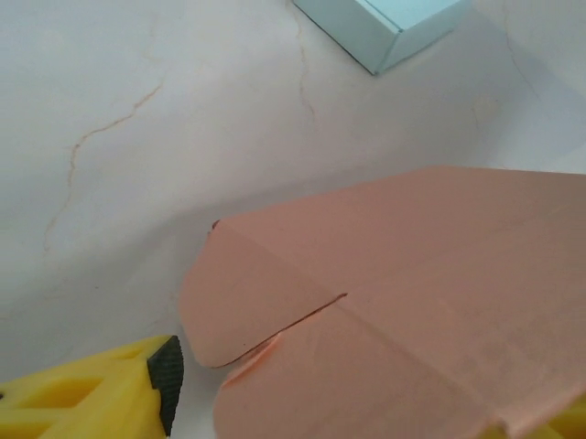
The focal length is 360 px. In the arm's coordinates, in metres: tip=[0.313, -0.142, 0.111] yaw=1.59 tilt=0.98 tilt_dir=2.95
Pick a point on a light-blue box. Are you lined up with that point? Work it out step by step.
Light-blue box: at (381, 32)
Where the gripper would land if lowered vertically: (242, 381)
Error right in the image: about 0.089 m
Error up in the image: about 0.247 m
Image right, in the arm's axes = (cos(yaw), sin(yaw)) = (cos(1.59), sin(1.59)) = (-0.019, 1.000)
Image up, in the arm's axes = (-sin(yaw), cos(yaw)) = (-1.000, -0.019)
Move = error right * image right + error up * image up = 0.089 * (-0.019, 1.000) + 0.247 * (-1.000, -0.019) = (-0.249, 0.084) m
New position = tip + move = (0.313, -0.142) + (-0.249, 0.084) = (0.064, -0.058) m
Distance to move = sqrt((-0.249)^2 + 0.084^2) = 0.263 m
Lined up (within 0.02 m)? 0.263 >= 0.02, so no
